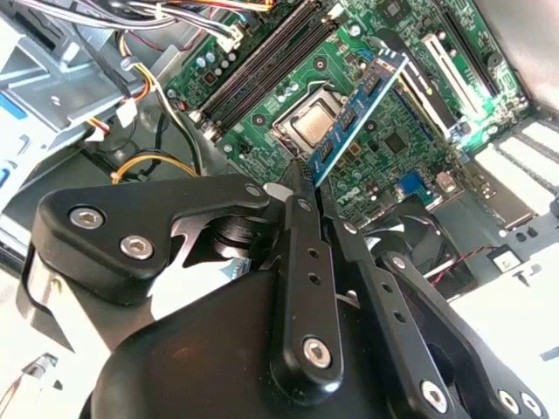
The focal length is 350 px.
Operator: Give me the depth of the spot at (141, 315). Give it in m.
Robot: About 0.074 metres.
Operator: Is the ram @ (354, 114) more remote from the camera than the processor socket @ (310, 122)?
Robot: No
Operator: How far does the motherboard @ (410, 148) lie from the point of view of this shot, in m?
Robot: I'd say 0.341 metres.
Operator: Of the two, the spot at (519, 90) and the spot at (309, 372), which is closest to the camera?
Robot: That would be the spot at (309, 372).
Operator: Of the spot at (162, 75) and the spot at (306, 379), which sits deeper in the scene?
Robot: That's the spot at (162, 75).
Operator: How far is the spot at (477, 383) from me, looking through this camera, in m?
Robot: Approximately 0.083 metres.
